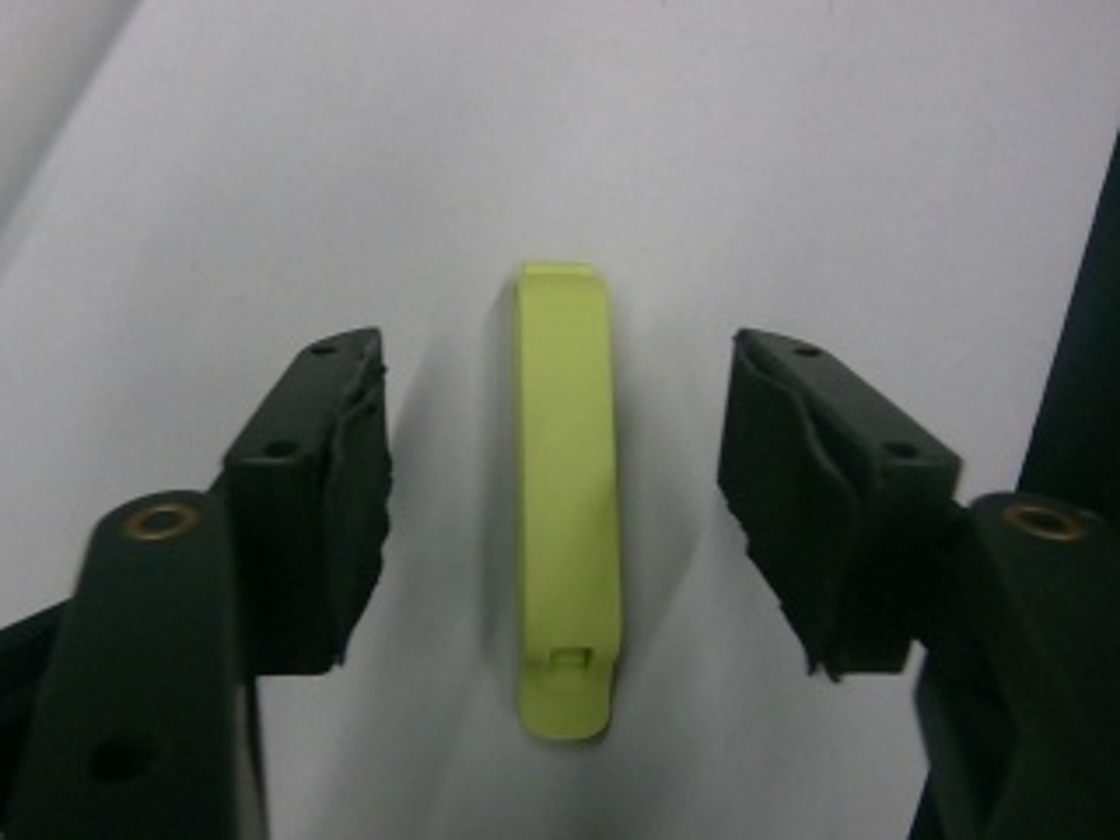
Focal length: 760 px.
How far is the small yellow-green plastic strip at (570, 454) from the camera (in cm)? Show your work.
Real span ≈ 6.7 cm
Edge pixels: (570, 264), (570, 736)
Apparent span = 736 − 264 = 472 px
Depth = focal length × real span / apparent span = 760 × 6.7 / 472 = 10.8 cm
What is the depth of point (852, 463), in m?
0.075
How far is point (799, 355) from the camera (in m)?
0.092
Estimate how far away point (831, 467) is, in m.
0.078
